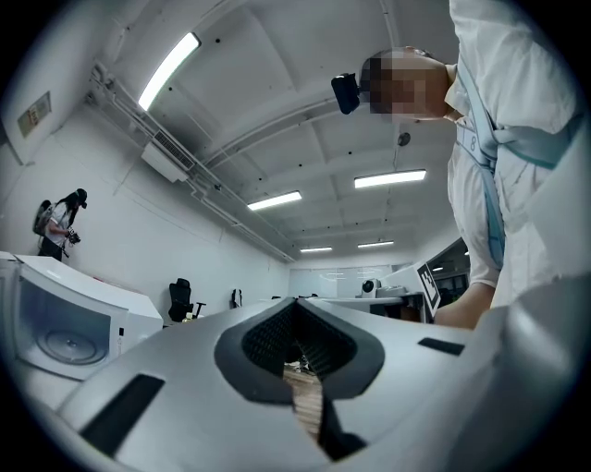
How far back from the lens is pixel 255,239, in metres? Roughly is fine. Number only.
4.4
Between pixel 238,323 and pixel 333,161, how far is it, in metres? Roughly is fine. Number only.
3.0
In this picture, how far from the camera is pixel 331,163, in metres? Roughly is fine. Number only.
2.5
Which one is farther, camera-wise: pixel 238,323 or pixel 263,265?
pixel 263,265
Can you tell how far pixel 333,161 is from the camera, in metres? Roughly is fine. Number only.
2.5
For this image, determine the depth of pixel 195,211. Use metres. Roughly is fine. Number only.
2.8
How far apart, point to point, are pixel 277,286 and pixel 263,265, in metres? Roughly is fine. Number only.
1.2
